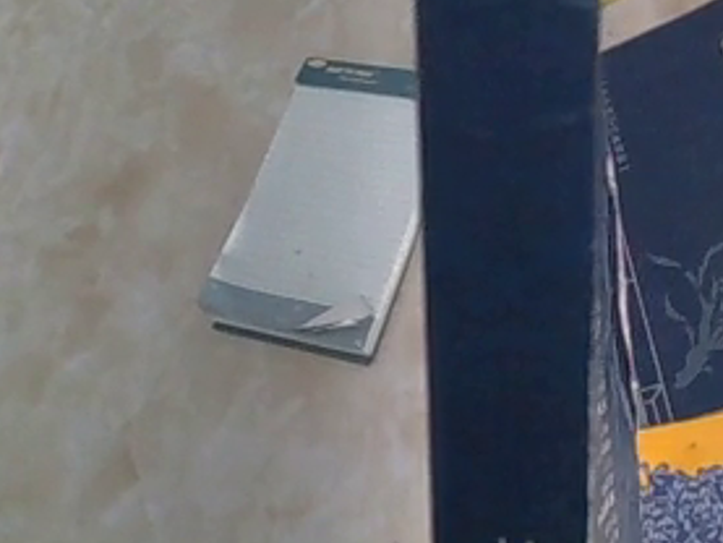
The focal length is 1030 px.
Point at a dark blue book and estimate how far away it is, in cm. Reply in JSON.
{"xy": [510, 181], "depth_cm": 5.1}
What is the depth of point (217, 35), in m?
0.581
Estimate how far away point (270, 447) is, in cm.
47.5
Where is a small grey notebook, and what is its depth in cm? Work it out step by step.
Location: (322, 202)
Edge pixels: (282, 340), (381, 67)
Apparent size = sqrt((381 - 282)^2 + (340 - 67)^2) = 290 px
Real size ≈ 14.7 cm
Depth = focal length * real size / apparent size = 1030 * 14.7 / 290 = 52.2 cm
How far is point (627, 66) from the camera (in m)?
0.479
